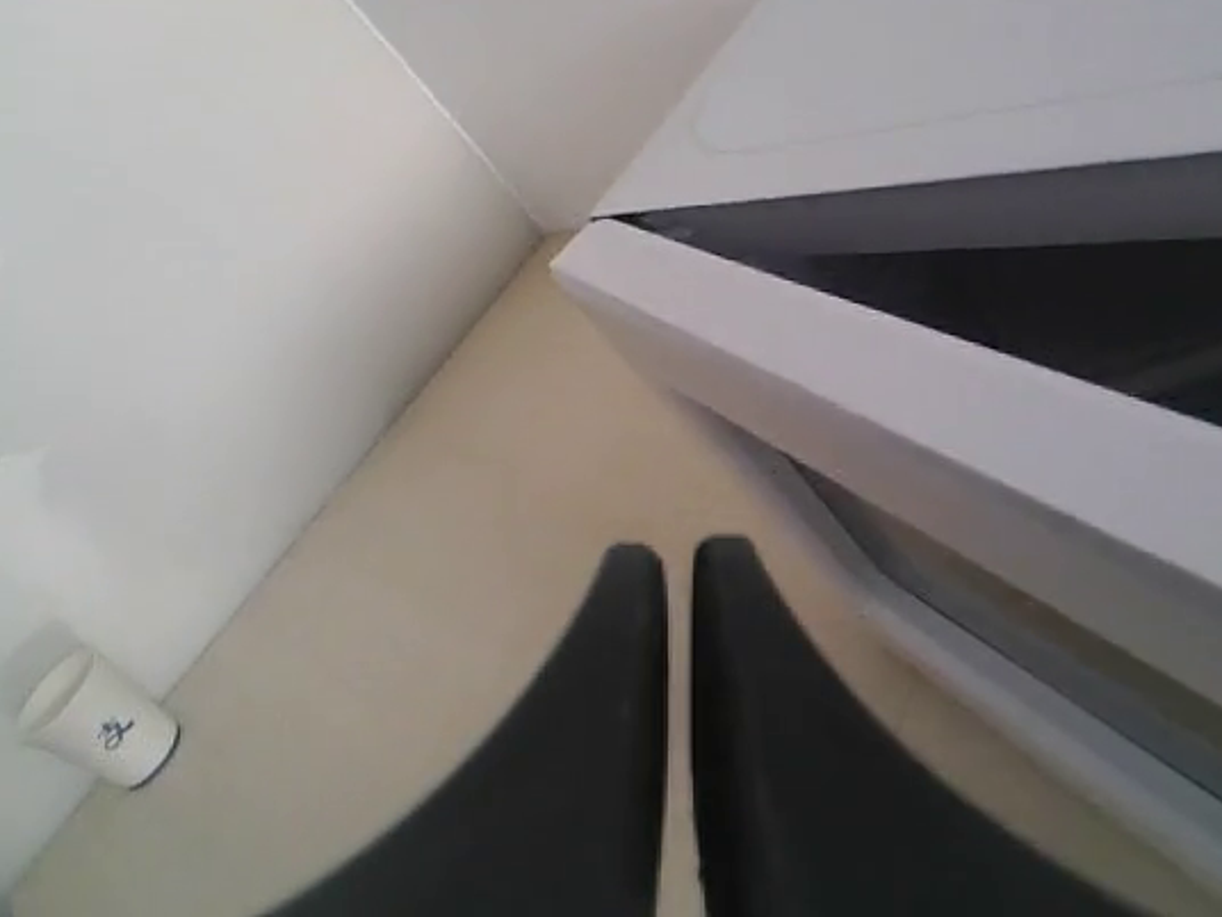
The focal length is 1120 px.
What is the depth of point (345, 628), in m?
0.822
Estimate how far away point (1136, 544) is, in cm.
19.9
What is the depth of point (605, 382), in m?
0.863
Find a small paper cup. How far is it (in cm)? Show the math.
Position in the image: (101, 717)
Opposite edges: (43, 680), (156, 772)
Apparent span = sqrt((156 - 43)^2 + (772 - 680)^2) = 146 px
Actual span: about 10.3 cm
Distance = focal length * actual span / apparent span = 1120 * 10.3 / 146 = 79.0 cm
